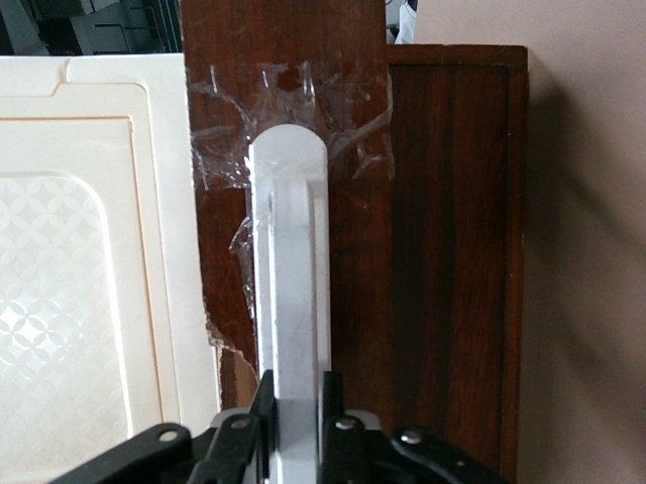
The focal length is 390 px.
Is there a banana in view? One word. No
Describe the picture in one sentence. A black gripper is at a long white handle fixed to a dark brown wooden panel with clear tape, with a cream patterned panel on the left and a plain wall on the right.
does the camera sit more than 90 mm from the spot at [216, 221]
Yes or no? Yes
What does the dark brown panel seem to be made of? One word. Wood
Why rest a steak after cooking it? Resting helps the meat keep its juices when it is cut.
